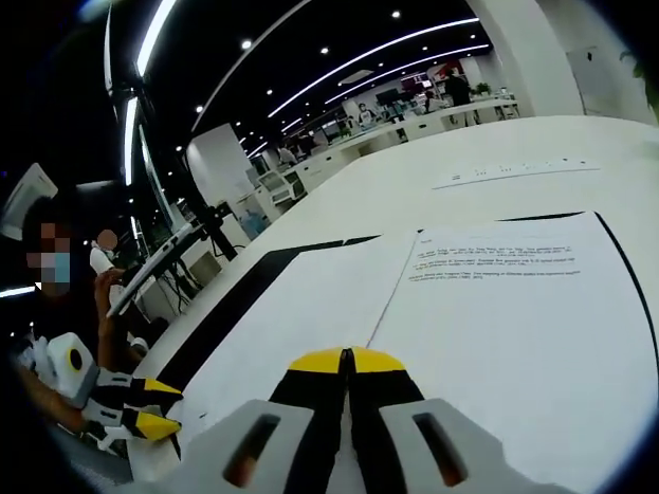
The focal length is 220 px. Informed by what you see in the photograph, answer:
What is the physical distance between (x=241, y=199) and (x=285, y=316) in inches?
163.83

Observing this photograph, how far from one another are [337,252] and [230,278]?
250mm

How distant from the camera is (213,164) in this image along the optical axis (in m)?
3.93

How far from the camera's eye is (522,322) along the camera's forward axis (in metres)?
0.08

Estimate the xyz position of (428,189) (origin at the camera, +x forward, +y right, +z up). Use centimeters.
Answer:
(30.4, 14.8, 8.7)

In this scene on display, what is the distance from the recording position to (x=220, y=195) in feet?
13.29

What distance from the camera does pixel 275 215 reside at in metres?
3.51

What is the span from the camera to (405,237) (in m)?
0.21

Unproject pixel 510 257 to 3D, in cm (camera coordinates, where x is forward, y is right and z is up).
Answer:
(11.8, 12.5, -0.6)

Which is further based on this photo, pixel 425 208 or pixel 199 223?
pixel 199 223

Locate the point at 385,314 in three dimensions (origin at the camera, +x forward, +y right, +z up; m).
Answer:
(0.142, 0.037, -0.046)

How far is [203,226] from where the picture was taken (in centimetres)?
45.5

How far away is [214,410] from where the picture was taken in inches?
5.11

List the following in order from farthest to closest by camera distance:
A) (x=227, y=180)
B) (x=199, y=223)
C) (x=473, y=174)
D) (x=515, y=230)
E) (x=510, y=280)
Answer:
(x=227, y=180) → (x=199, y=223) → (x=473, y=174) → (x=515, y=230) → (x=510, y=280)

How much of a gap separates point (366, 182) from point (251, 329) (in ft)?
1.35

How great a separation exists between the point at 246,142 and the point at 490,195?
599.3cm

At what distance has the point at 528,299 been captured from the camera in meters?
0.09

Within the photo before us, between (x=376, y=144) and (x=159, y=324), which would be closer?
(x=159, y=324)

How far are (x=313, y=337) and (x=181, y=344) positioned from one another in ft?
0.87

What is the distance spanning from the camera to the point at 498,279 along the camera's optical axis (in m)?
0.11

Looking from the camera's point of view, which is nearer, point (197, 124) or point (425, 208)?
point (425, 208)

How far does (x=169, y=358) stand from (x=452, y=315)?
1.237 ft

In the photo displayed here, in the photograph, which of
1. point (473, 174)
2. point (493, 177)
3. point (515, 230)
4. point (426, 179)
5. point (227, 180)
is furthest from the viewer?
point (227, 180)
